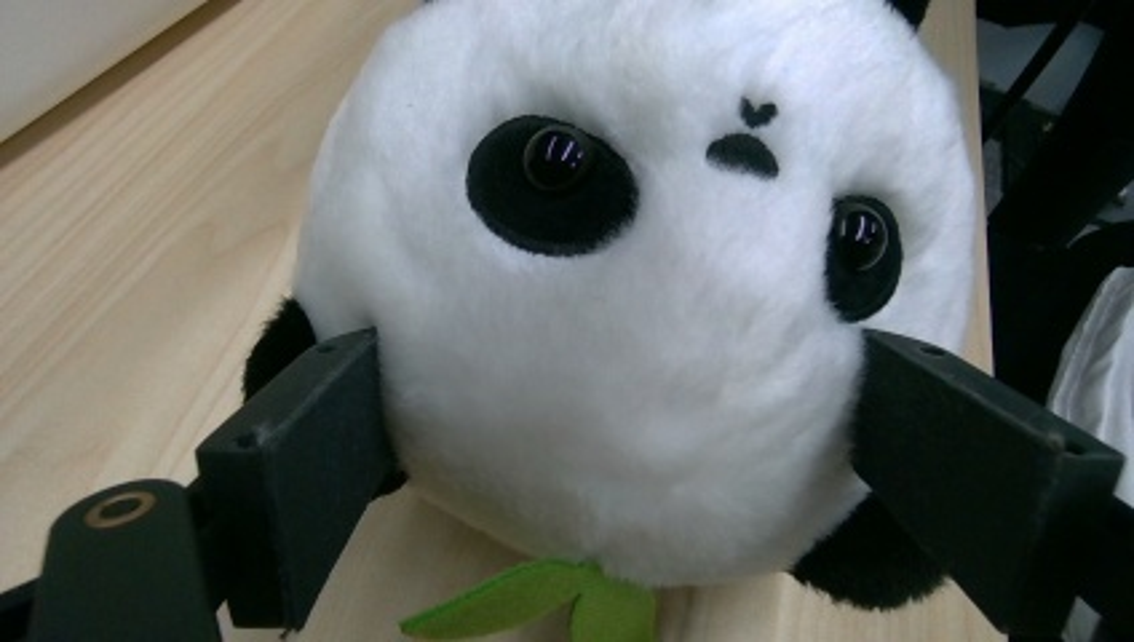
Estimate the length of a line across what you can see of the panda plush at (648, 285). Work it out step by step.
Actual size ≈ 10.8 cm
Endpoints: (298, 259), (968, 309)
Apparent size = √((968 − 298)² + (309 − 259)²) = 672 px
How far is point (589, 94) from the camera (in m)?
0.081
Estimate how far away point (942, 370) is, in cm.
7.3
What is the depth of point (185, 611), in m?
0.046
